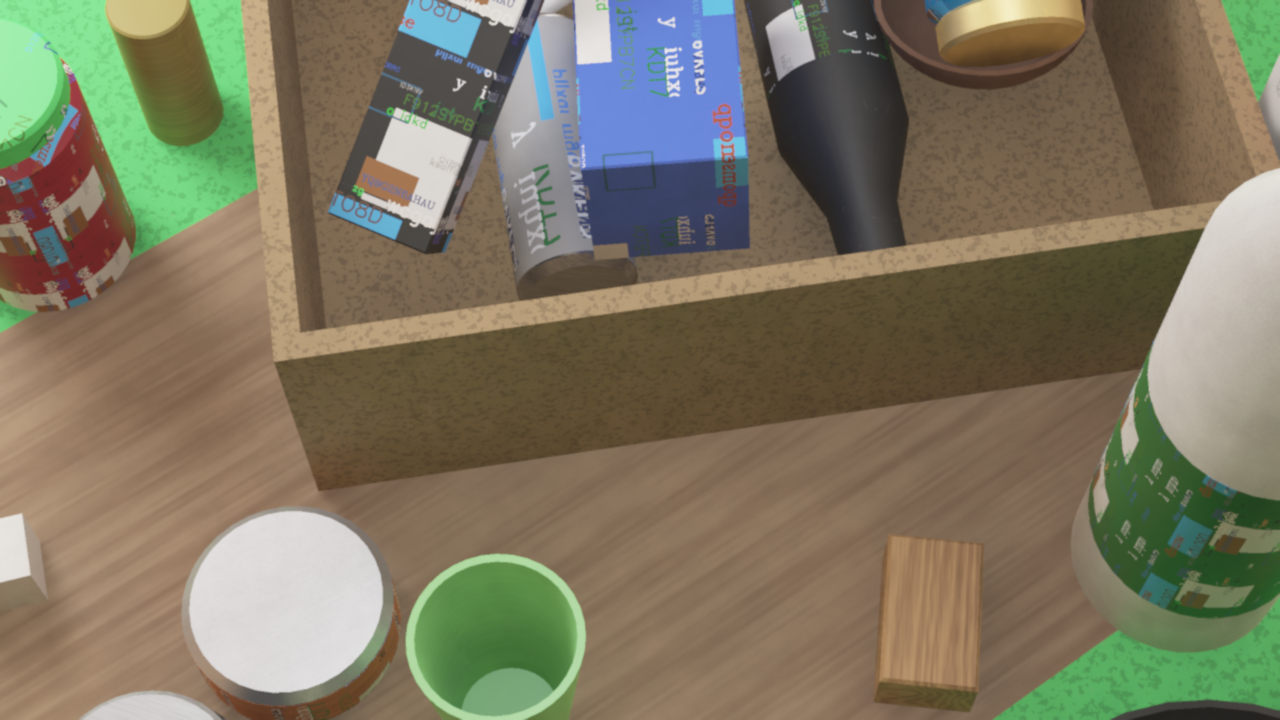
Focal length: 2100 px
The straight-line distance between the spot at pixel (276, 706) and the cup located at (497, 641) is 90 millimeters.
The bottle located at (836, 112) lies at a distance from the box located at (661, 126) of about 118 millimeters.
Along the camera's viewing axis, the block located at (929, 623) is 839 millimeters out.
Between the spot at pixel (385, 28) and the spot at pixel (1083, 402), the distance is 373 millimeters.
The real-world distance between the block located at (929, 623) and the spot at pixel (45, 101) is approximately 409 millimeters.
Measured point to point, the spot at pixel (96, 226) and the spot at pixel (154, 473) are 109 millimeters apart.
